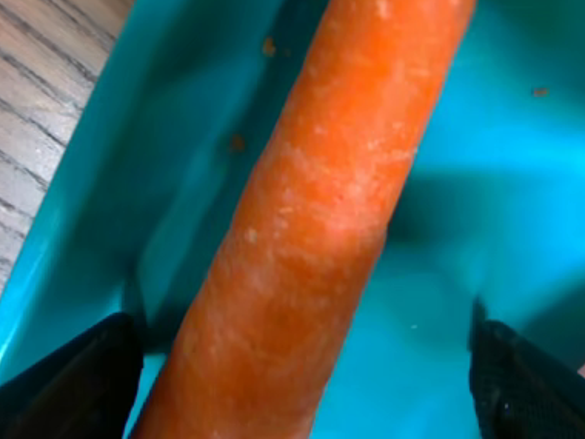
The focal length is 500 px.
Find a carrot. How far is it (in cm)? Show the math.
Location: (239, 385)
Opposite edges: (269, 141), (396, 199)
Span in pixels = √((396 − 269)² + (199 − 141)²) = 140 px
True span ≈ 1.9 cm
Depth = focal length × true span ÷ span in pixels = 500 × 1.9 ÷ 140 = 6.8 cm
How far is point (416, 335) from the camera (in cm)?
10.0
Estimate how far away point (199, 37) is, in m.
0.070
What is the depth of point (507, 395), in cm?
8.0
